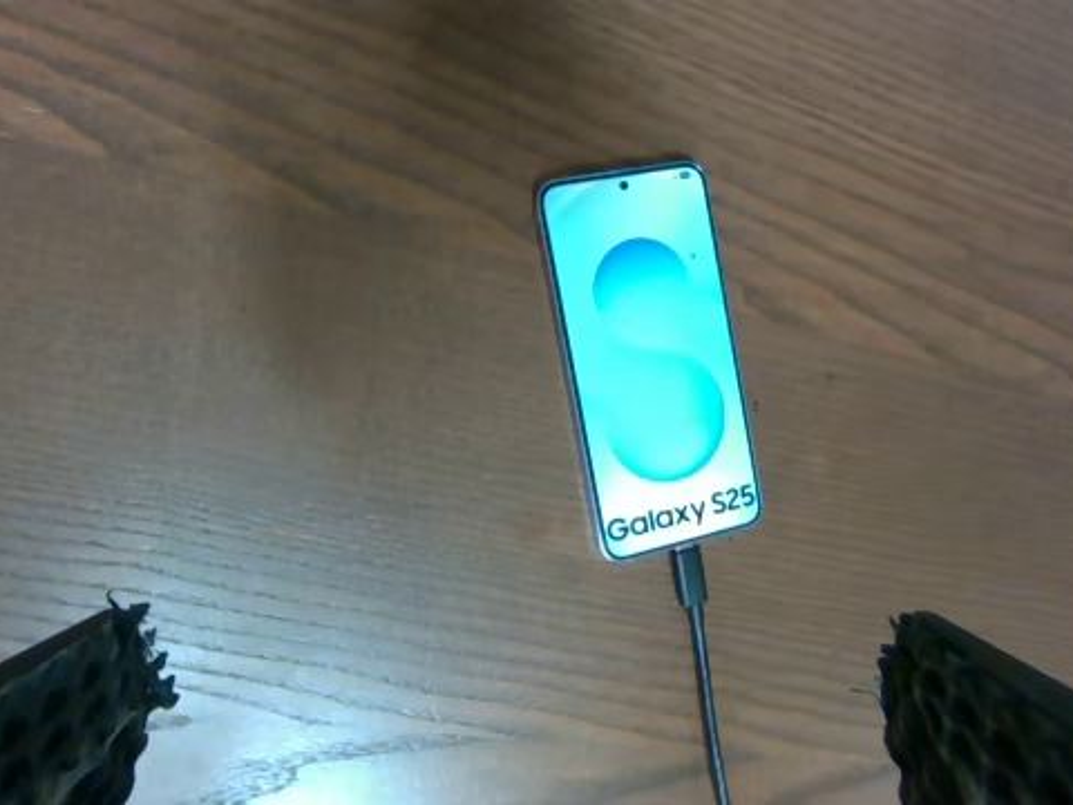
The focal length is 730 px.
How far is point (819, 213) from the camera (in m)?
0.305
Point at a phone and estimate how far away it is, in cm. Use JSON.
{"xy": [627, 222], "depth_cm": 27.4}
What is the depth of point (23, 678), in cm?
7.1
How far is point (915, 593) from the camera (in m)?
0.321
